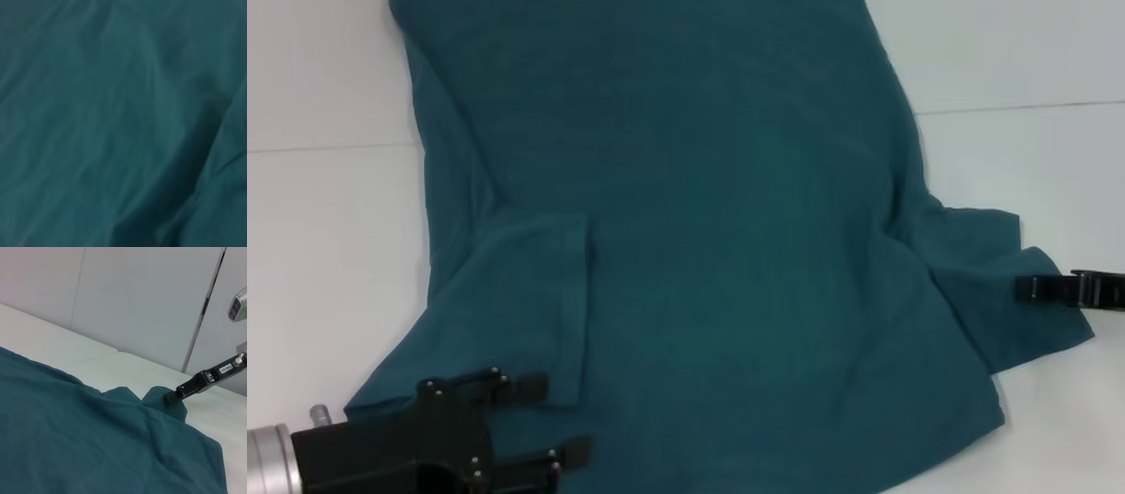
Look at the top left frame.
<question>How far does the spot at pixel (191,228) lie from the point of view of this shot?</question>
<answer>I'd estimate 278 mm.</answer>
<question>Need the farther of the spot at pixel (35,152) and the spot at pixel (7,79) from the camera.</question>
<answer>The farther one is the spot at pixel (7,79).</answer>
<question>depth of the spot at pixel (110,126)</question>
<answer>I'd estimate 375 mm.</answer>
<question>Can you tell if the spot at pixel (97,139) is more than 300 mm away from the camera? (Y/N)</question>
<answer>Y</answer>
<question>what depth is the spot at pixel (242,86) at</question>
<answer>Somewhere near 329 mm.</answer>
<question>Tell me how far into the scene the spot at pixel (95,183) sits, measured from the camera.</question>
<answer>I'd say 342 mm.</answer>
